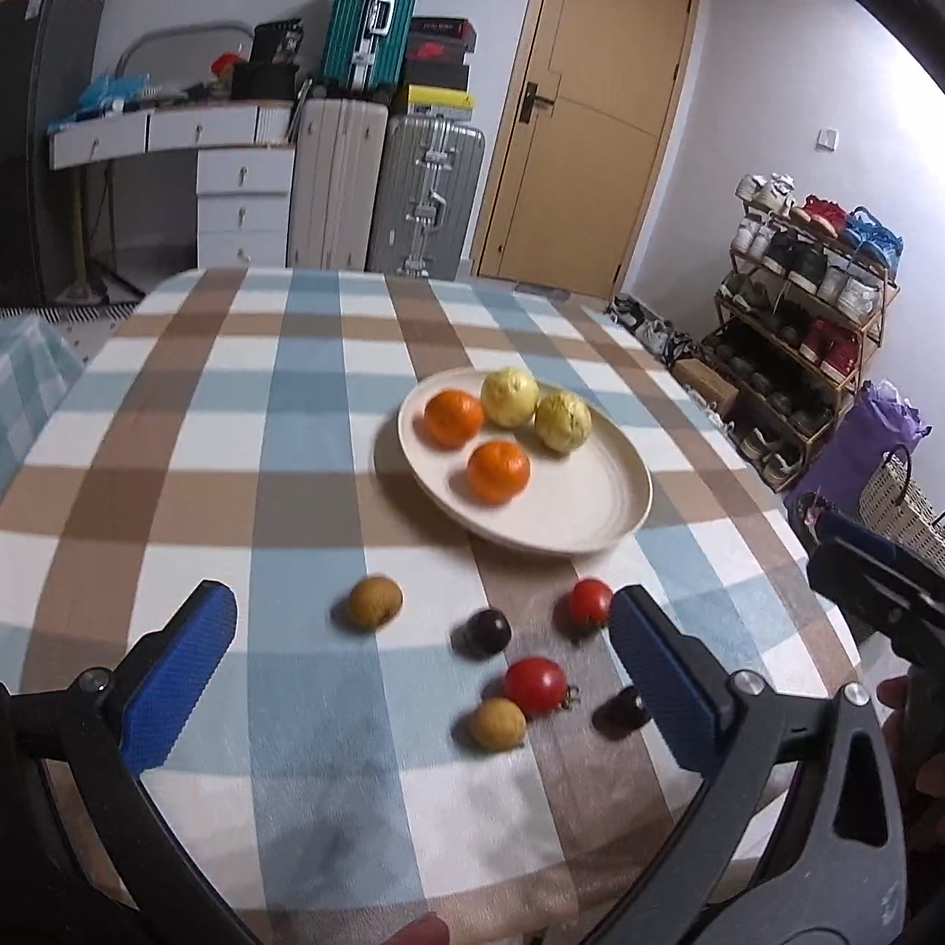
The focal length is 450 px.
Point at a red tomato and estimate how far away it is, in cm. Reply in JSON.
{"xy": [535, 684], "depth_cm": 18.2}
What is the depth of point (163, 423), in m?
0.303
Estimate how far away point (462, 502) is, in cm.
29.4
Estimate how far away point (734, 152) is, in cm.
140.7
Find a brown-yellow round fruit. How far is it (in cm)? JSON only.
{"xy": [374, 602], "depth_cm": 20.6}
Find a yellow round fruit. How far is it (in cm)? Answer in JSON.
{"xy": [511, 388], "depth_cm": 33.6}
